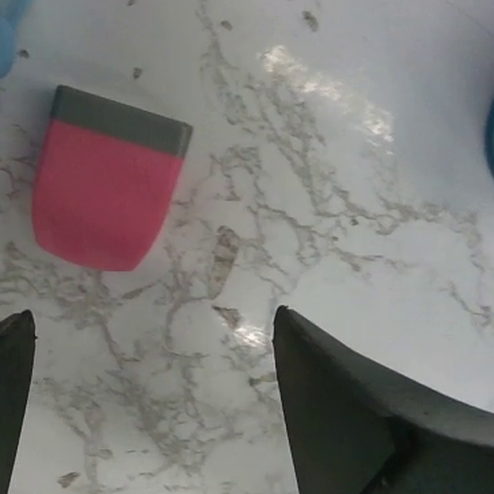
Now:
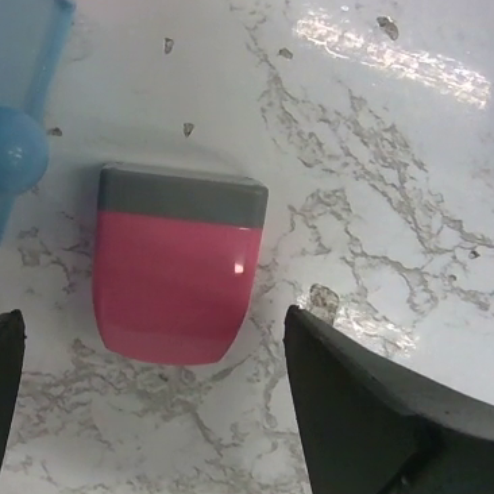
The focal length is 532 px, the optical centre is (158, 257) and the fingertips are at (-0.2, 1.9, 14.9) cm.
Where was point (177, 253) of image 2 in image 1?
[110, 167]
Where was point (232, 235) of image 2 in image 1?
[158, 160]
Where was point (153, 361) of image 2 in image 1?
[74, 262]
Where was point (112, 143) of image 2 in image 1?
[70, 73]
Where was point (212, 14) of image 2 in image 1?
out of view
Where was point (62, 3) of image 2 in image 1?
out of view
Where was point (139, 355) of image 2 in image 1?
[65, 253]
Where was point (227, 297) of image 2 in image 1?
[146, 215]
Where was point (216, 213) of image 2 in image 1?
[148, 139]
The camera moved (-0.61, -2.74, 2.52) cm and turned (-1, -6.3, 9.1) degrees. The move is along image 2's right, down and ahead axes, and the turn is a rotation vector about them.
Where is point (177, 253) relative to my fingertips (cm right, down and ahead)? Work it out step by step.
Match in image 1: (110, 167)
Lens distortion: small
Corrected for the turn = (110, 167) rotated by (1, 6.3, -9.1) degrees = (154, 162)
Shift in y = 162 - 253 = -91 px
Pixels from centre = 162 - 257 = -95 px
Depth = (focal length * move down - pixels from centre * move ahead) / shift = (532 * (-2.74) - (-95) * 2.52) / (-91) = (-1457.68 - (-239.4)) / (-91) = -1218.28 / (-91) = 13.4 cm
Right of the camera = (x - centre x) * depth / focal length = (177 - 158) * 13.4 / 532 = 0.5 cm
Down from the camera = (y - centre y) * depth / focal length = (253 - 257) * 13.4 / 532 = -0.1 cm
From the fingertips = (right, down, depth) - fingertips = (0.5, -0.1, 13.4) - (-0.2, 1.9, 14.9) = (0.7, -2.0, -1.5) cm
Is that point where the fingertips would close? no
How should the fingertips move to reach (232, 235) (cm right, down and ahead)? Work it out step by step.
Match in image 1: (158, 160)
Lens distortion: small
Corrected for the turn = (158, 160) rotated by (1, 6.3, -9.1) degrees = (200, 147)
Shift in y = 147 - 235 = -88 px
Pixels from centre = 147 - 257 = -110 px
Depth = (focal length * move down - pixels from centre * move ahead) / shift = (532 * (-2.74) - (-110) * 2.52) / (-88) = (-1457.68 - (-277.2)) / (-88) = -1180.48 / (-88) = 13.4 cm
Right of the camera = (x - centre x) * depth / focal length = (232 - 158) * 13.4 / 532 = 1.9 cm
Down from the camera = (y - centre y) * depth / focal length = (235 - 257) * 13.4 / 532 = -0.6 cm
From the fingertips = (right, down, depth) - fingertips = (1.9, -0.6, 13.4) - (-0.2, 1.9, 14.9) = (2.1, -2.5, -1.5) cm
Is that point where the fingertips would close? no
